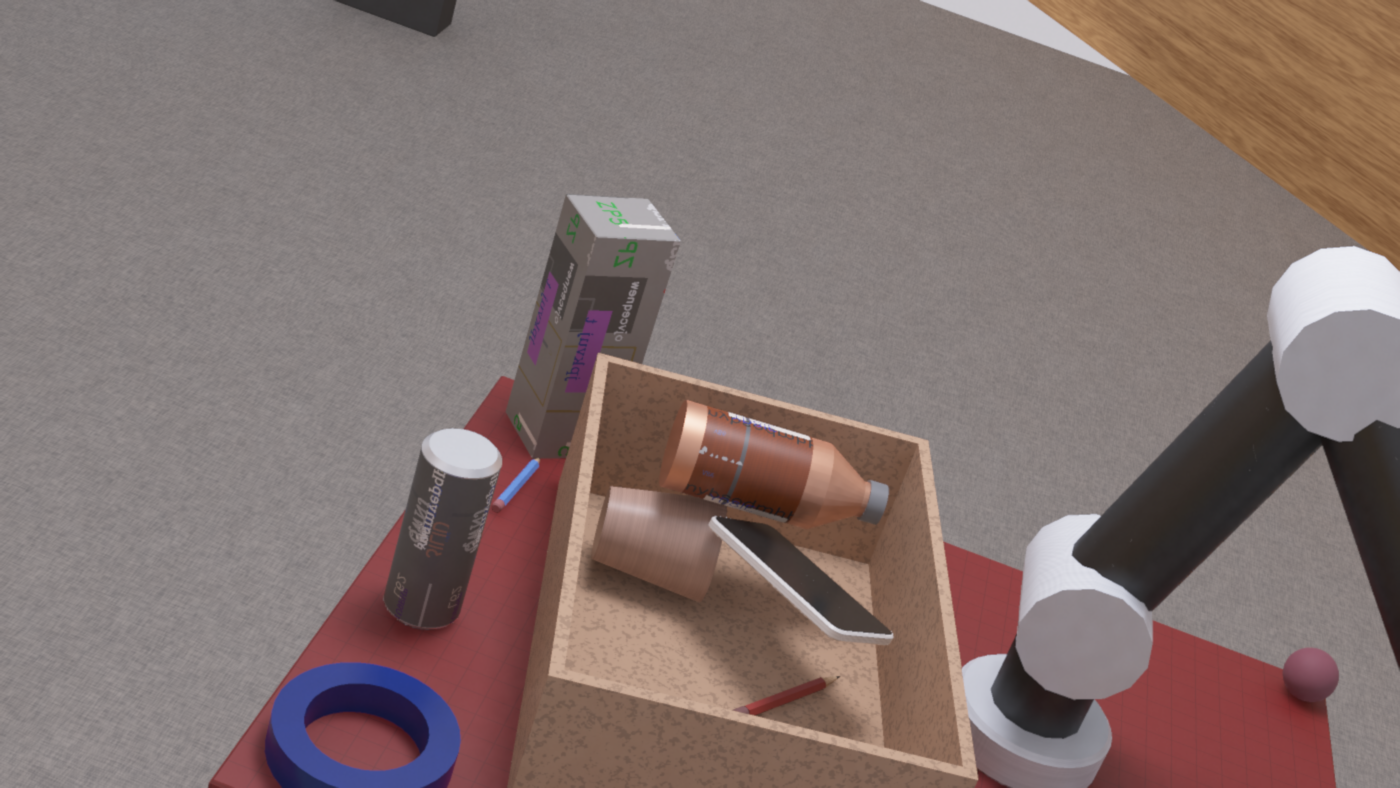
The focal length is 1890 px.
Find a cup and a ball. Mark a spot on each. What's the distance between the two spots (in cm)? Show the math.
Cup: at (659, 538), depth ≈ 133.2 cm
Ball: at (1310, 674), depth ≈ 147.6 cm
Offset in the image plane ≈ 52.0 cm
Depth offset = 147.6 - 133.2 = 14.4 cm
Distance = sqrt(offset in the image plane^2 + depth offset^2) = sqrt(52.0^2 + 14.4^2) = 54.0 cm
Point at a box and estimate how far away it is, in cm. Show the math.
Location: (588, 311)
Opposite edges: (556, 458), (628, 198)
Apparent span = sqrt((628 - 556)^2 + (458 - 198)^2) = 270 px
Actual span ≈ 21.4 cm
Depth = focal length * actual span / apparent span = 1890 * 21.4 / 270 = 149.8 cm
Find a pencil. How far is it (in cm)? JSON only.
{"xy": [515, 486], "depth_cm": 142.7}
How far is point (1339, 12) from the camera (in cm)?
486.1
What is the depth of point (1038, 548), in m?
1.30
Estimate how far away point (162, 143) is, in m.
3.43
